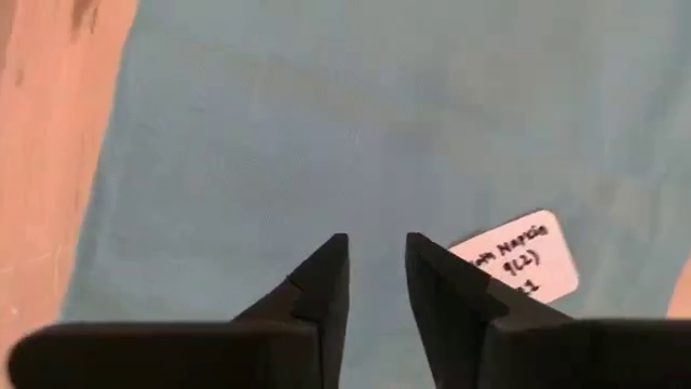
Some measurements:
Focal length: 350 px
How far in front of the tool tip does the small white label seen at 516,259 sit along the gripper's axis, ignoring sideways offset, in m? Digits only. 0.029
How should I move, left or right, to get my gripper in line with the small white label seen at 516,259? right
